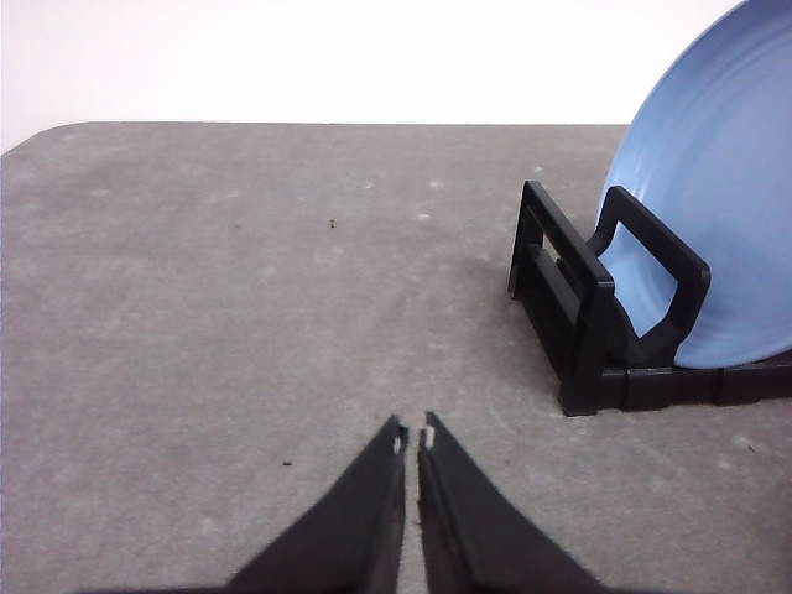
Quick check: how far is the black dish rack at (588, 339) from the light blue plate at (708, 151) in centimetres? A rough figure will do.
16 cm
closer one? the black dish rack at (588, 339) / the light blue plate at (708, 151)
the black dish rack
